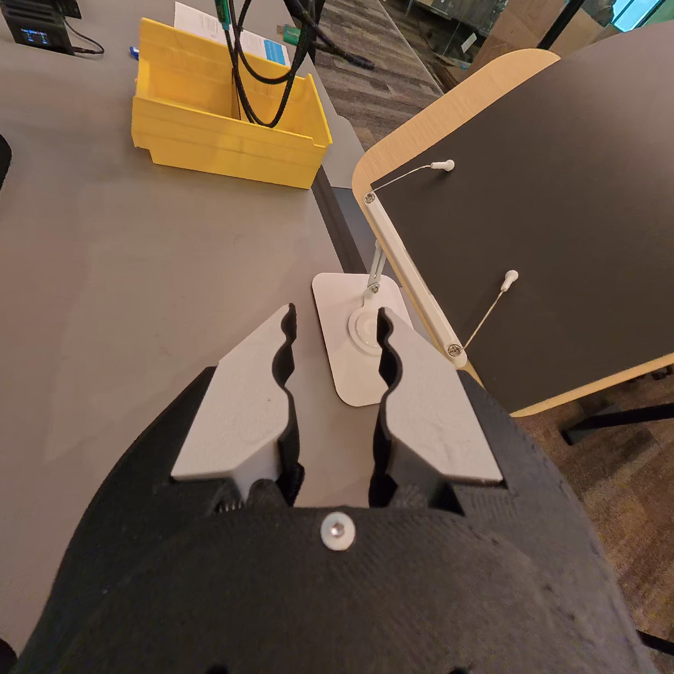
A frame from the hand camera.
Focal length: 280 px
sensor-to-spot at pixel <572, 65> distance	279 millimeters
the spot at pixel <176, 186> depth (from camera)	454 millimeters
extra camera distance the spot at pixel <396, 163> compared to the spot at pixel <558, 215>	70 millimeters
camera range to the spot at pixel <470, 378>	89 millimeters
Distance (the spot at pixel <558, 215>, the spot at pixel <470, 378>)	267 millimeters
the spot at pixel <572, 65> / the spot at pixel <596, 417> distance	1845 millimeters
